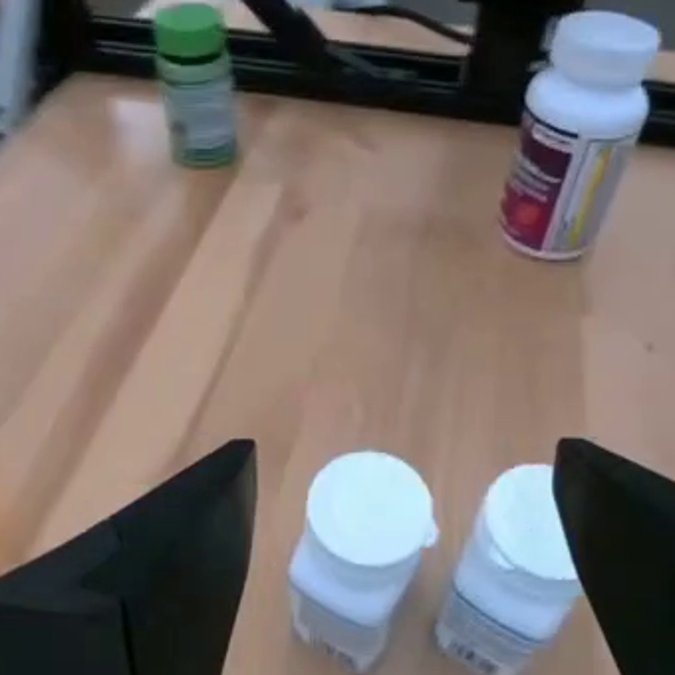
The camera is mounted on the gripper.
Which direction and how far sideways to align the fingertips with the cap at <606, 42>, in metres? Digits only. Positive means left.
-0.123

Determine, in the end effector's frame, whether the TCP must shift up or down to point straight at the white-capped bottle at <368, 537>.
down

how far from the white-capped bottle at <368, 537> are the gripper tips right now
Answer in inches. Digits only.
3.6

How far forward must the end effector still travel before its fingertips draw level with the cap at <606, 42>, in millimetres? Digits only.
261

